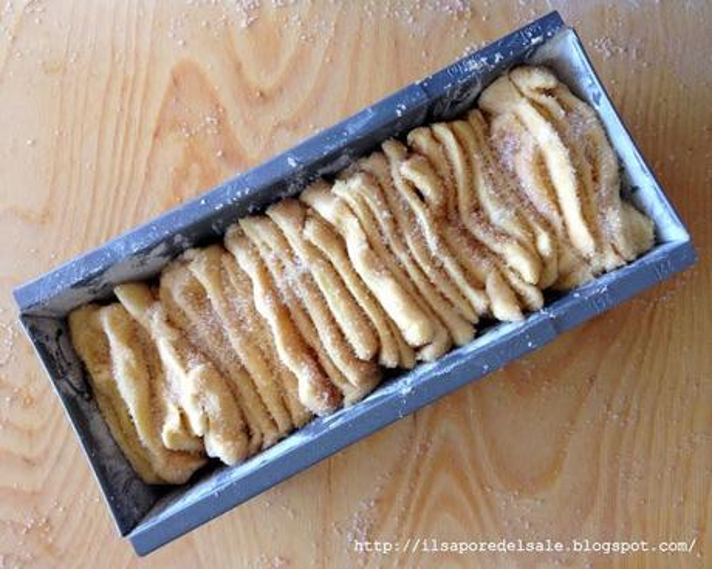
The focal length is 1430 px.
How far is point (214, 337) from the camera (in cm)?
66.2
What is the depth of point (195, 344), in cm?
66.3
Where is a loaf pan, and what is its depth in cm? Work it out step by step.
Pixel: (288, 180)
Edge pixels: (75, 430), (623, 129)
Size in pixels = sqrt((623 - 75)^2 + (430 - 129)^2) = 625 px
True size: about 28.6 cm
Depth = focal length * true size / size in pixels = 1430 * 28.6 / 625 = 65.4 cm
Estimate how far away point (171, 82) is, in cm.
73.9
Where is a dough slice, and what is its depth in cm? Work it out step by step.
Pixel: (590, 164)
Edge pixels: (539, 67), (636, 255)
Size in pixels = sqrt((636 - 539)^2 + (255 - 67)^2) = 212 px
True size: about 9.8 cm
Depth = focal length * true size / size in pixels = 1430 * 9.8 / 212 = 66.1 cm
